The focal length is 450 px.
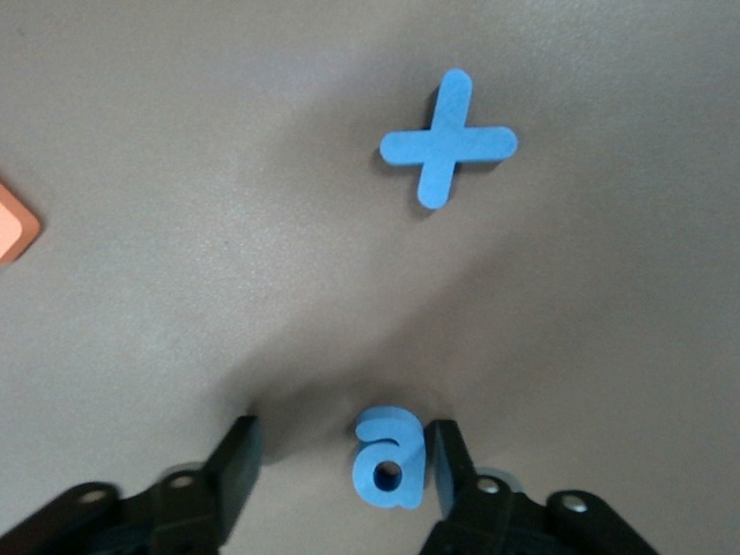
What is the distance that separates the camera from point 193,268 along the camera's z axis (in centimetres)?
14.4

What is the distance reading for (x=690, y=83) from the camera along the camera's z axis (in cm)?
12.7

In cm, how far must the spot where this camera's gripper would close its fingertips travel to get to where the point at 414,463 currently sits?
2.9

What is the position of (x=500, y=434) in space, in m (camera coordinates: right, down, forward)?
(0.043, 0.051, 0.151)

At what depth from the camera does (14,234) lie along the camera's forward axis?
0.137 metres

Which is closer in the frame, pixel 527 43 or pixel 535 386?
pixel 527 43

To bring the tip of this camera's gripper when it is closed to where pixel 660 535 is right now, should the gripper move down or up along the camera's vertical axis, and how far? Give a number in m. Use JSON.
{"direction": "down", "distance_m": 0.026}

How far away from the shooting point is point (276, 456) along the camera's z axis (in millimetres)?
156

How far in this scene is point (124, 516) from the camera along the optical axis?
4.32 inches

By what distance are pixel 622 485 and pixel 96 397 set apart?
0.605ft

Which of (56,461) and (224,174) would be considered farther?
(56,461)

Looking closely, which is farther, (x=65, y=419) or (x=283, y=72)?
(x=65, y=419)

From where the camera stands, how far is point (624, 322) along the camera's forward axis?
0.463 feet

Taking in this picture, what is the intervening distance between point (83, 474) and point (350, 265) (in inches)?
4.92

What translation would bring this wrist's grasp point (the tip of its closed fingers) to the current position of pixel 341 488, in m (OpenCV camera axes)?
(-0.001, 0.010, -0.007)

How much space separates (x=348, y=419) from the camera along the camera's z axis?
0.499ft

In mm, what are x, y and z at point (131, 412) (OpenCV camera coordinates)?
(-85, 45, 155)

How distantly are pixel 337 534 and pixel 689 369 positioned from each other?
0.133 meters

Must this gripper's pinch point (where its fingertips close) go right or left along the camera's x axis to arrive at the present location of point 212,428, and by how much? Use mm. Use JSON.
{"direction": "left", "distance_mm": 46}

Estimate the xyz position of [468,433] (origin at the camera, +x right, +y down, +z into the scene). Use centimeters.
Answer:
(3.2, 5.1, 15.1)

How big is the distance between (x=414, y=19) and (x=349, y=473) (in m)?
0.146

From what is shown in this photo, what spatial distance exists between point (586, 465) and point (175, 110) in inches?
6.93

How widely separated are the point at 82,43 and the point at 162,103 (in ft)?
0.093

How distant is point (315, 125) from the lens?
0.134 metres

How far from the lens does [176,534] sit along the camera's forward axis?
0.300 ft
